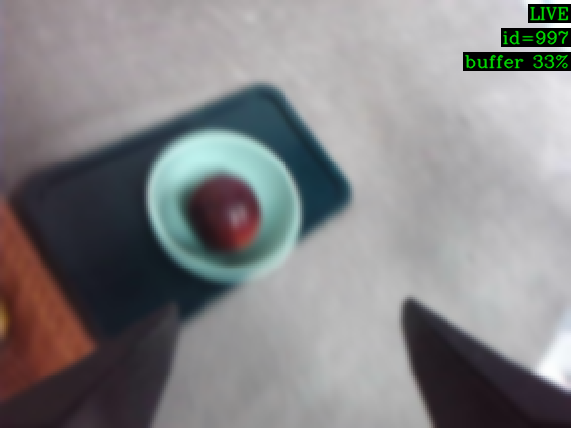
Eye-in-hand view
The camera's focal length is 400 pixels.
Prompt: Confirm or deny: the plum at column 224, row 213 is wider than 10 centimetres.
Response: No

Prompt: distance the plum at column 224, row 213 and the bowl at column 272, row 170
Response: From the plum at column 224, row 213 to the bowl at column 272, row 170 it is 6.4 centimetres.

